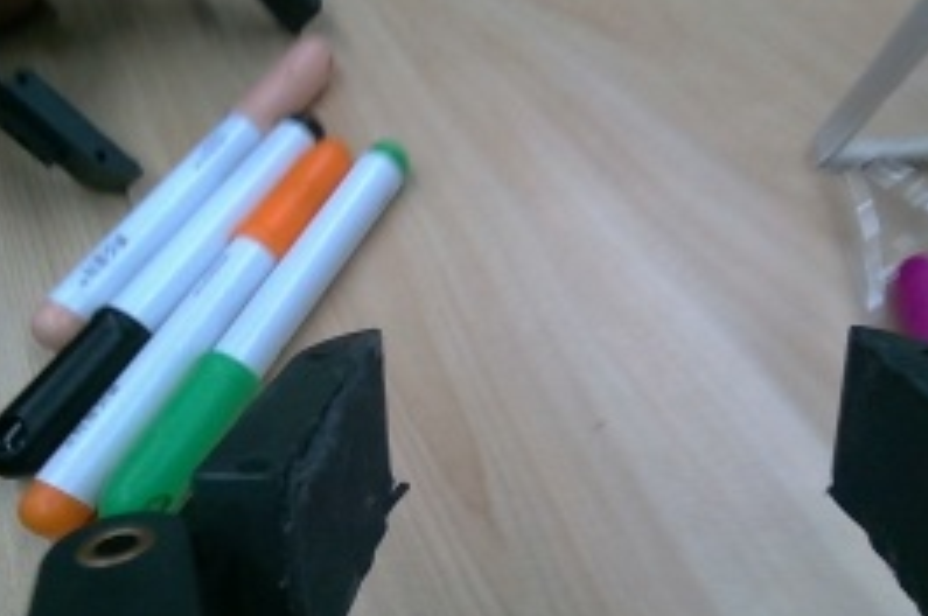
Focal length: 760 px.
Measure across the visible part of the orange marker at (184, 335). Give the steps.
Real size ≈ 13.1 cm
Edges: (38, 531), (330, 142)
Size in the image = √((330 − 38)² + (531 − 142)²) = 486 px
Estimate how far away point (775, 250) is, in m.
0.242
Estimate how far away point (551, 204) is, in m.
0.248
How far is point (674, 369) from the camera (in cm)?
21.6
